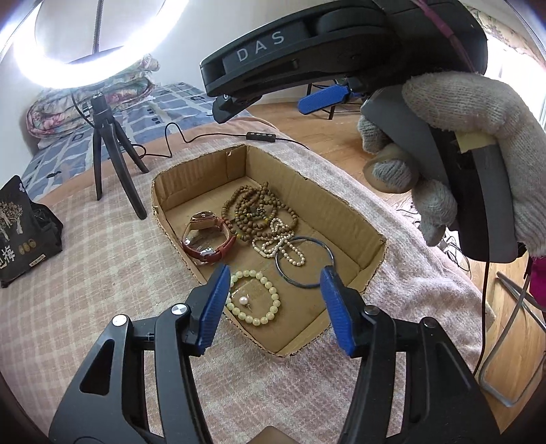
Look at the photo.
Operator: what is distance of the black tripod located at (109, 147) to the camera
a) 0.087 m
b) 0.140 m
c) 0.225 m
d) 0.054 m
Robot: c)
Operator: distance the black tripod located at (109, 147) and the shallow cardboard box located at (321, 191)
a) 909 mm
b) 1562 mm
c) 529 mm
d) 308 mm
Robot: d)
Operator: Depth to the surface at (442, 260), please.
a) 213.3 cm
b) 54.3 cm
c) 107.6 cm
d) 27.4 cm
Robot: d)
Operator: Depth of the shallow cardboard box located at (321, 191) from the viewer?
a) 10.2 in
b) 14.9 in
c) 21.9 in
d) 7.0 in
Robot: a)
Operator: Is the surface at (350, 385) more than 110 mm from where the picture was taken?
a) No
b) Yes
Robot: b)
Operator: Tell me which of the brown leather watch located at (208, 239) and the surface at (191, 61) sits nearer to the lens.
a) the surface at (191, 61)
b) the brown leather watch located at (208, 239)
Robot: b)
